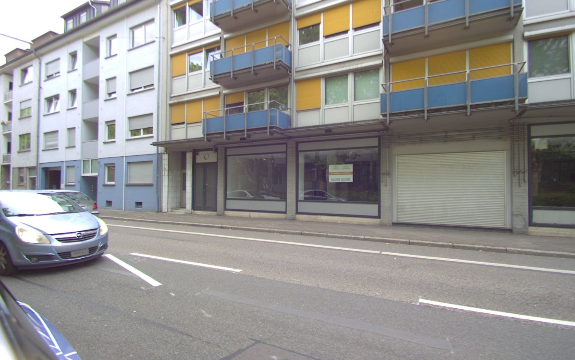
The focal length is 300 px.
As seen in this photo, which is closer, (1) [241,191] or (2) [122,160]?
(1) [241,191]

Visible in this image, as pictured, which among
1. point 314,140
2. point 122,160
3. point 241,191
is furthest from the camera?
point 122,160

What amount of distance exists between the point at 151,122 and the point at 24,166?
16467mm

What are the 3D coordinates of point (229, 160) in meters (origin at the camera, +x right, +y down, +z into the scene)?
(-2.72, -0.94, 15.25)

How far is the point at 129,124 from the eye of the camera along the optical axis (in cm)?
1882

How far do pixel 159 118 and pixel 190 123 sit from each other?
2.32 meters

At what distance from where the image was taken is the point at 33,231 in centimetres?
536

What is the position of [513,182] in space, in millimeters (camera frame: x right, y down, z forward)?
(7226, 100, 9380)

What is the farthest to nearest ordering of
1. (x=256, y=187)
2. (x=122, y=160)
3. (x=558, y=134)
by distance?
(x=122, y=160) > (x=256, y=187) > (x=558, y=134)

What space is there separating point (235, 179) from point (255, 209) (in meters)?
2.47

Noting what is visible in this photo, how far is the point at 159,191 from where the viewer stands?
17049 millimetres

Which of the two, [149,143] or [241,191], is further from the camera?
[149,143]

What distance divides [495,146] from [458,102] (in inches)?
84.2

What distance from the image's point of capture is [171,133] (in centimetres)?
1697

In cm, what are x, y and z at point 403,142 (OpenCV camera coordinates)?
(440, -128, 1092)

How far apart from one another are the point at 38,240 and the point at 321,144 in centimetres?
969

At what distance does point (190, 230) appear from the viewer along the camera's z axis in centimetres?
1145

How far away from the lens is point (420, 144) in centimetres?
1071

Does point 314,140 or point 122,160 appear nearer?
point 314,140

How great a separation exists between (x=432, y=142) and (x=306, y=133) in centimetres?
462

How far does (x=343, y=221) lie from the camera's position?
1195 centimetres

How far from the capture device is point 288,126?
13003mm

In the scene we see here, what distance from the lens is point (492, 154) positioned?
9.68 m
